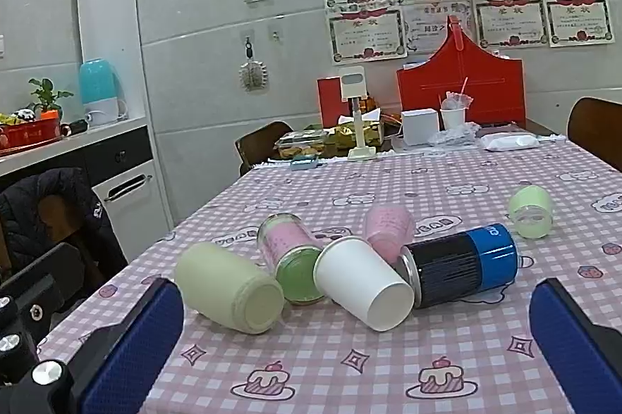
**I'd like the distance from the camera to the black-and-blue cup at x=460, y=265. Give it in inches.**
15.8in

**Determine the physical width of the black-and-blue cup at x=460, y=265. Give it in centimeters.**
6.2cm

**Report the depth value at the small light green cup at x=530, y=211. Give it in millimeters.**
524mm

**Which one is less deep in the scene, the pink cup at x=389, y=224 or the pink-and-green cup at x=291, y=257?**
the pink-and-green cup

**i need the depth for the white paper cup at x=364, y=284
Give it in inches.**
15.4in

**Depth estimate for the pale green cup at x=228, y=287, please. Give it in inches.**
15.2in

